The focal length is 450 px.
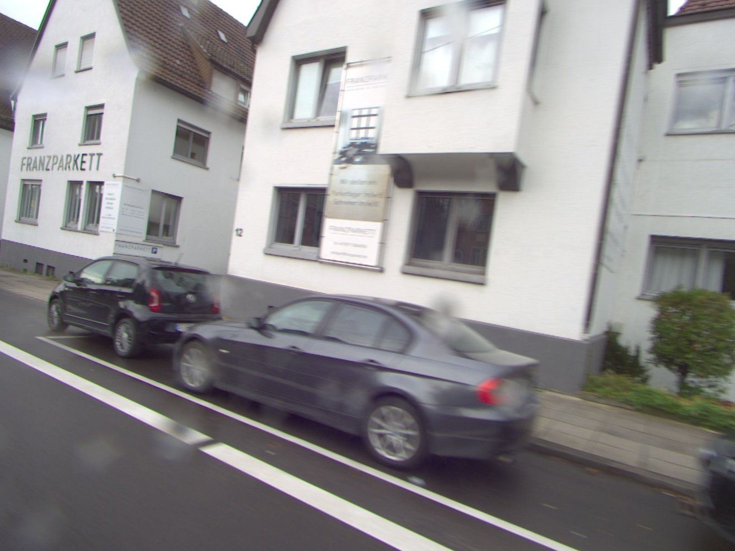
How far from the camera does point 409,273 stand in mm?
9343

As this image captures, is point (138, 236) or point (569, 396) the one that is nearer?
point (569, 396)

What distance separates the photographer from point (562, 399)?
7271mm

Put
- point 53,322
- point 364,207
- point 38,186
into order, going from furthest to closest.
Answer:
point 38,186, point 364,207, point 53,322

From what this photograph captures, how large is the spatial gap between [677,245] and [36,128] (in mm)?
24733

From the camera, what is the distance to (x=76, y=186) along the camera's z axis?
18.1 meters

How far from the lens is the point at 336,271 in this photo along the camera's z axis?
34.1 ft

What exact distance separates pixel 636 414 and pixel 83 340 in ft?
29.5

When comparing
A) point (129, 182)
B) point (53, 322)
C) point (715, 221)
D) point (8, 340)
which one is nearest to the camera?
point (8, 340)

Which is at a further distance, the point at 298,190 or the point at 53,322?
the point at 298,190

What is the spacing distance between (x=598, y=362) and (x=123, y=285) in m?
8.51

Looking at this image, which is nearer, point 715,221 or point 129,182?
point 715,221

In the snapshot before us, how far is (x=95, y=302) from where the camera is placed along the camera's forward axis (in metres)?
7.24

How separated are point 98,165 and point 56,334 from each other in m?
10.8

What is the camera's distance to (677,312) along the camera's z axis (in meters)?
9.23

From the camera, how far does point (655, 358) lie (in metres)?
9.14

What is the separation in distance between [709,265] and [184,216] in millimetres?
16933

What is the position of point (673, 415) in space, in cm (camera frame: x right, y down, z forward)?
(454, 201, 676)

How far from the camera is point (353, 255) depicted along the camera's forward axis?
1007 cm

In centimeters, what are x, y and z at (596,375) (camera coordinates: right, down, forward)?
(421, 177, 836)

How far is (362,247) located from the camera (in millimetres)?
9938

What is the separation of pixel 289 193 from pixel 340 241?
88.8 inches

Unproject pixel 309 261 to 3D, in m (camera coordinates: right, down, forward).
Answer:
(-1.39, -0.32, 10.83)
